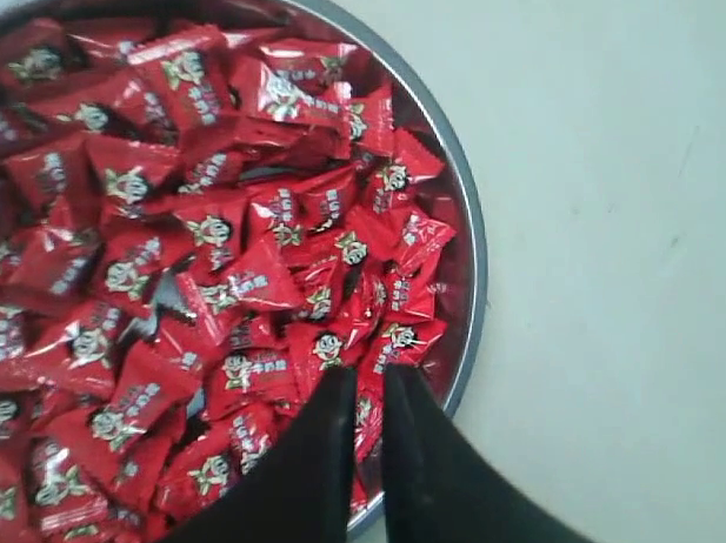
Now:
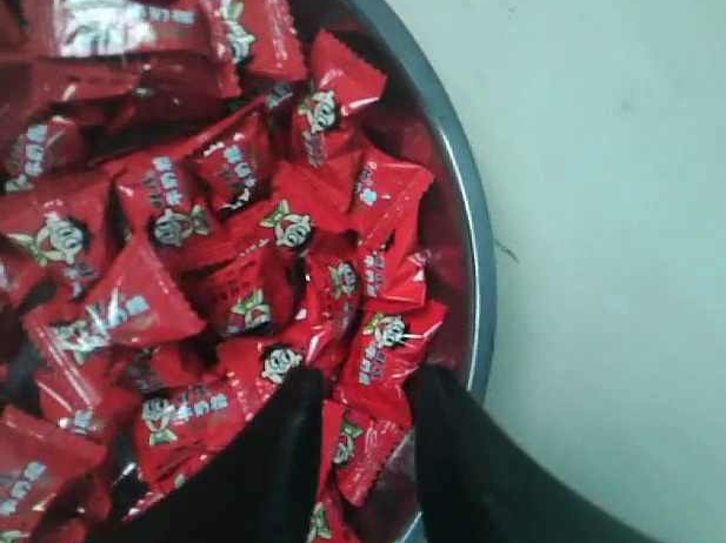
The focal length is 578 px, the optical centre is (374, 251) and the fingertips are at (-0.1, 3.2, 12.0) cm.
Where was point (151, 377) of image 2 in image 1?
[243, 337]
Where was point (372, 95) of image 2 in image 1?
[430, 174]
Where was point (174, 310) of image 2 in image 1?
[282, 289]
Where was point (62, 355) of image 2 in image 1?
[204, 306]
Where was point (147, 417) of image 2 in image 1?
[228, 368]
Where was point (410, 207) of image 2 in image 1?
[435, 251]
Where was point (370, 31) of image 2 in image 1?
[435, 134]
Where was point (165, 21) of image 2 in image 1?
[324, 109]
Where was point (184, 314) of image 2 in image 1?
[289, 293]
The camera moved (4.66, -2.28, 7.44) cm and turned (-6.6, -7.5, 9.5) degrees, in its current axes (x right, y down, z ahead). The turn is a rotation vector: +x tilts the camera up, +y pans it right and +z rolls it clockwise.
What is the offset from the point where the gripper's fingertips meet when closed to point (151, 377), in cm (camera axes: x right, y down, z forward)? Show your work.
Match in image 1: (243, 337)
Lens distortion: small
With the camera's turn undone = (243, 337) rotated by (6.6, 7.5, -9.5) degrees = (331, 283)
Shift in x = 331 - 151 = 180 px
Pixels from centre = 331 - 374 = -43 px
Depth = (focal length · move right - pixels from centre · move ahead) / shift = (578 · 4.66 - (-43) · 7.44) / 180 = (2693.48 - (-319.92)) / 180 = 3013.4 / 180 = 16.7 cm
Right of the camera = (x - centre x) · depth / focal length = (151 - 374) · 16.7 / 578 = -6.4 cm
Down from the camera = (y - centre y) · depth / focal length = (377 - 251) · 16.7 / 578 = 3.6 cm
Offset = (right, down, depth) - fingertips = (-6.4, 3.6, 16.7) - (-0.1, 3.2, 12.0) = (-6.3, 0.4, 4.7) cm
Between the fingers? no
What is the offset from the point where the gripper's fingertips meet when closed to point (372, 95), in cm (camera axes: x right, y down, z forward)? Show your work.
Match in image 1: (430, 174)
Lens distortion: small
With the camera's turn undone = (430, 174) rotated by (6.6, 7.5, -9.5) degrees = (490, 88)
Shift in x = 490 - 372 = 118 px
Pixels from centre = 490 - 374 = 116 px
Depth = (focal length · move right - pixels from centre · move ahead) / shift = (578 · 4.66 - 116 · 7.44) / 118 = (2693.48 - 863.04) / 118 = 1830.44 / 118 = 15.5 cm
Right of the camera = (x - centre x) · depth / focal length = (372 - 374) · 15.5 / 578 = -0.1 cm
Down from the camera = (y - centre y) · depth / focal length = (95 - 251) · 15.5 / 578 = -4.2 cm
Offset = (right, down, depth) - fingertips = (-0.1, -4.2, 15.5) - (-0.1, 3.2, 12.0) = (0.0, -7.4, 3.5) cm
Between the fingers? no
